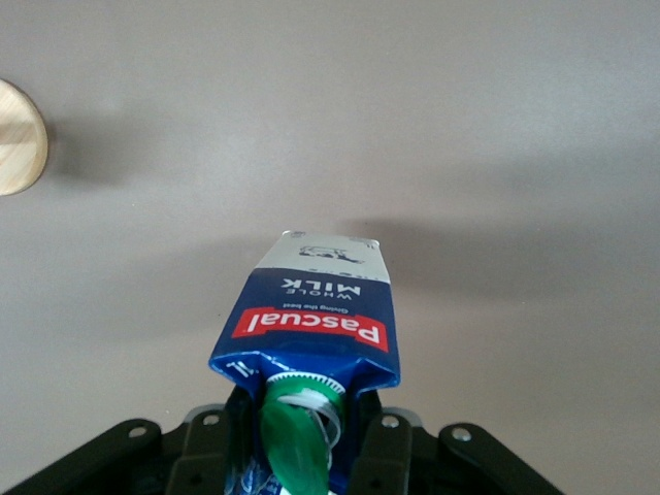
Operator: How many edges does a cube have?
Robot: Twelve edges
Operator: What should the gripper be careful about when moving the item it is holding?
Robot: It should grip gently and keep the item upright, so that it isn't crushed and nothing spills.
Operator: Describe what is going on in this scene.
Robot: A black gripper is at the bottom of the view, with a blue and white Pascual whole milk carton with a green cap between its fingers. The surface behind is plain and grey, and a rounded piece of light wood is partly visible at the left edge.
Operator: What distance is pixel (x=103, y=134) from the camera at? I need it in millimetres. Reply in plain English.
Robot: Roughly 445 millimeters.
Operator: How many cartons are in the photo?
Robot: There is one carton.
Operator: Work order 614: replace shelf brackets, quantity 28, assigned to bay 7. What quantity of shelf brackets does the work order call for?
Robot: The work order calls for 28 shelf brackets.
